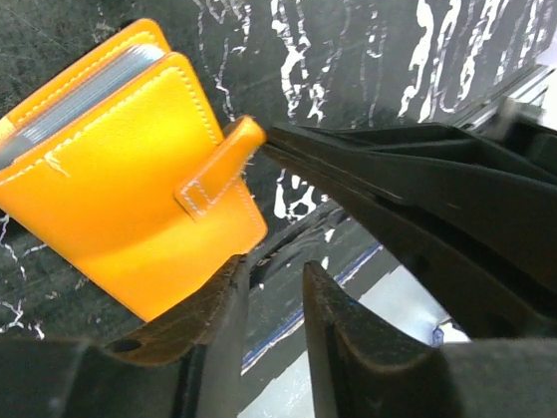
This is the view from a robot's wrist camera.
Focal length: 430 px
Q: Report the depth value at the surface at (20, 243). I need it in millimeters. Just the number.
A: 155
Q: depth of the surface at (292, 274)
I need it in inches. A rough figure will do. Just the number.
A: 13
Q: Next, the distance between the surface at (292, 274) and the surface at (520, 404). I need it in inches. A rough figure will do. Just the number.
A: 12
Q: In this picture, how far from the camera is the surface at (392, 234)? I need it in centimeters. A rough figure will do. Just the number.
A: 15
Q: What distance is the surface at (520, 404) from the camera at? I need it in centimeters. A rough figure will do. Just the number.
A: 3
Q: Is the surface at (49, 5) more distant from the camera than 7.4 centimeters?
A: Yep.
